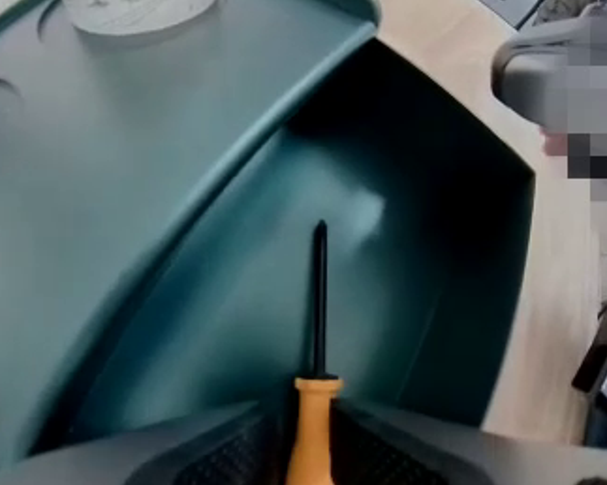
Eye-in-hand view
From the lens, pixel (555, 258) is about 0.196 m away.
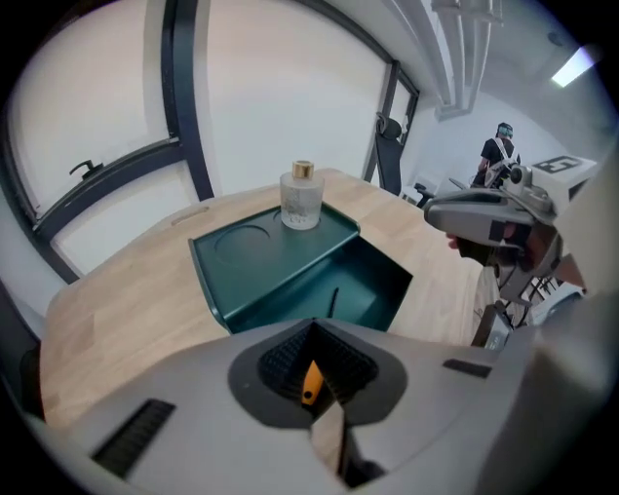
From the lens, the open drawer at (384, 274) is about 0.232 m away.
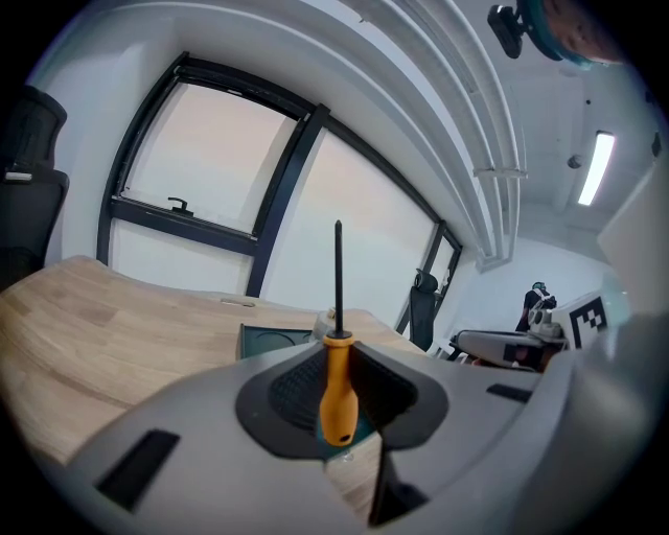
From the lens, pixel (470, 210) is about 1.387 m away.
